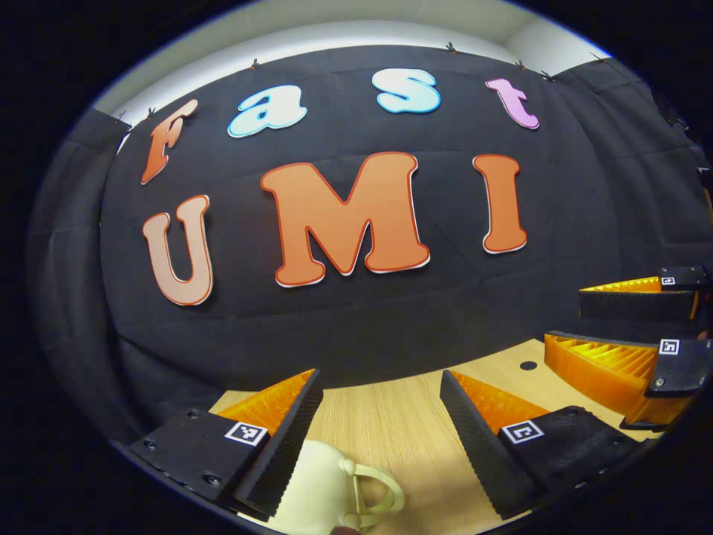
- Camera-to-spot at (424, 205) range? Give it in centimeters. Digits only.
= 54.3
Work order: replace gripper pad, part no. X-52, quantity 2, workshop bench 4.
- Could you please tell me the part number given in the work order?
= The part number in the work order is X-52.
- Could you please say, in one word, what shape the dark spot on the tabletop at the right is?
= Round
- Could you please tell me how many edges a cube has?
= A cube has twelve edges.
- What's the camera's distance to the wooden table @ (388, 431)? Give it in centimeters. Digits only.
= 42.7
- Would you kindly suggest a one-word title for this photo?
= Grippers
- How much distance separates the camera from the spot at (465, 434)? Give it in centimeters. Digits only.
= 7.9
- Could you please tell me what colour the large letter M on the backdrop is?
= Orange
